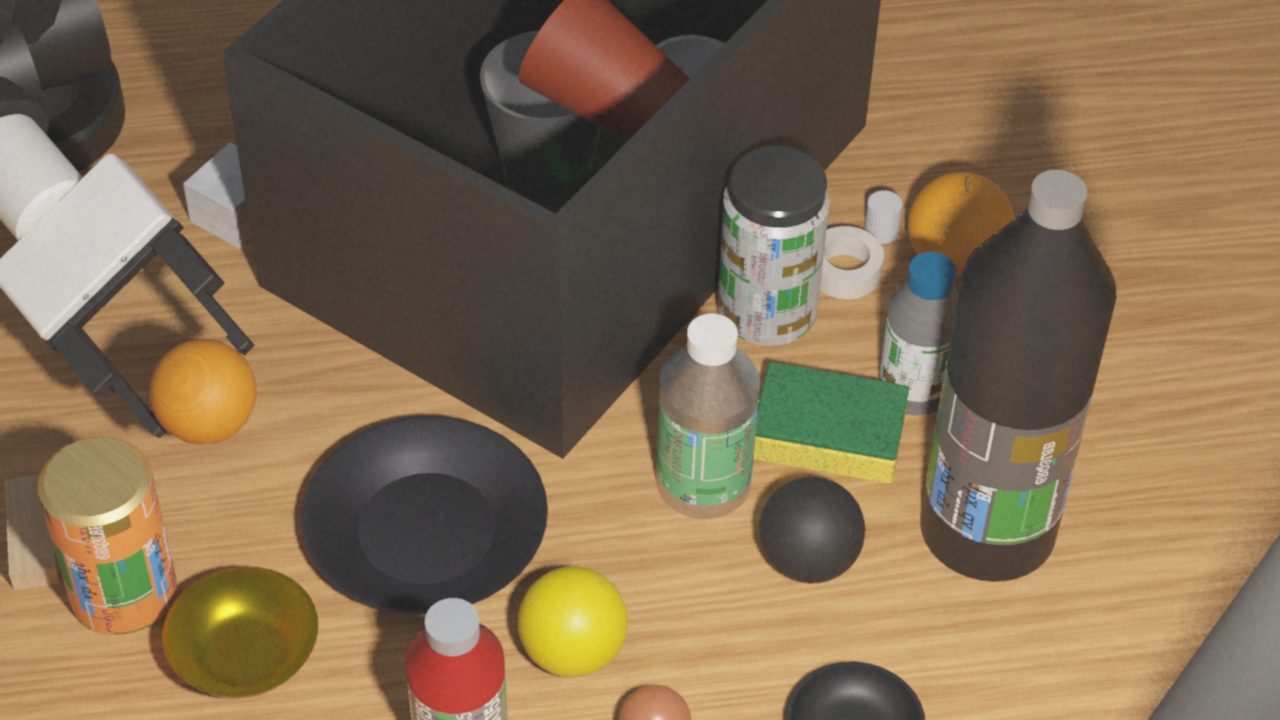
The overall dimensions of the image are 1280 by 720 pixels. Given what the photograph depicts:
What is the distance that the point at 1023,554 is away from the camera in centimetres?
151.9

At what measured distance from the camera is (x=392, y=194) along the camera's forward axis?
150.8 centimetres

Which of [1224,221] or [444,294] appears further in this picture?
[1224,221]

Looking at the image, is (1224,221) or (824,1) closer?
(824,1)

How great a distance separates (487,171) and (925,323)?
1.220ft

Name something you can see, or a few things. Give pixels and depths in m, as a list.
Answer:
- bottle (921,331): 1.559 m
- cup (533,142): 1.684 m

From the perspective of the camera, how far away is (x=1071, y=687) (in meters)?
1.49

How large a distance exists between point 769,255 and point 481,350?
197 millimetres

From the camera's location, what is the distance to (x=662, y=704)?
142.6 cm

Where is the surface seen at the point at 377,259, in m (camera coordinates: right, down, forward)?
(-0.169, -0.065, 1.569)

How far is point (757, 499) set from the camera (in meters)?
1.58

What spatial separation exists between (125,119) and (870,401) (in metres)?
0.60

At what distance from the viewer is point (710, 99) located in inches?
60.08

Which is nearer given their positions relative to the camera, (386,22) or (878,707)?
(878,707)

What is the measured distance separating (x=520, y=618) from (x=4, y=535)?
34.6 centimetres

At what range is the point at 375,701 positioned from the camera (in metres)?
1.47

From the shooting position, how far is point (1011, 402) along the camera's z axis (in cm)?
140.2

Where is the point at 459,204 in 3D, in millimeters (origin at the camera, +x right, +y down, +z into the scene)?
(-109, -94, 1470)
